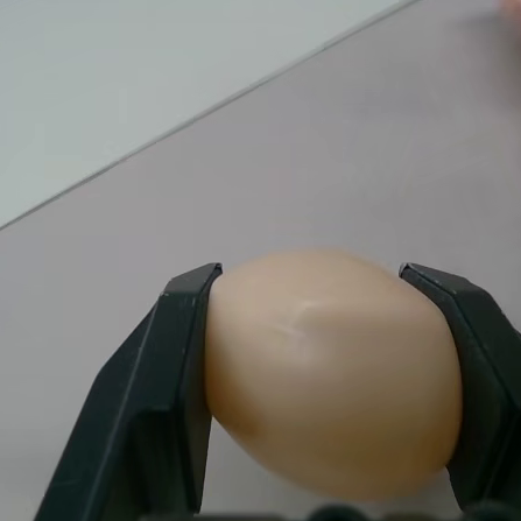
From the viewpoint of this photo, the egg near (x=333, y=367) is 67 mm away.
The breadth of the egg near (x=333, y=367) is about 39 mm.
